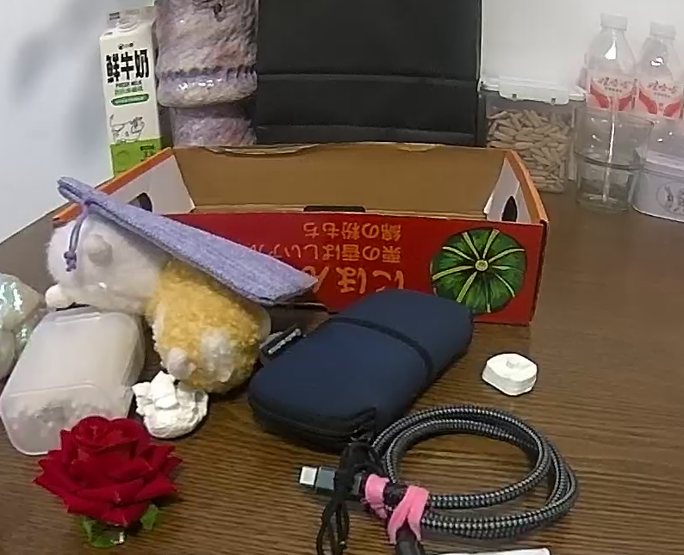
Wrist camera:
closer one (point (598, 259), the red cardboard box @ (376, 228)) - the red cardboard box @ (376, 228)
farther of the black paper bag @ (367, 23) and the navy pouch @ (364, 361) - the black paper bag
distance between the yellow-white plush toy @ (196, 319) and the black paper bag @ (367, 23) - 0.506 m
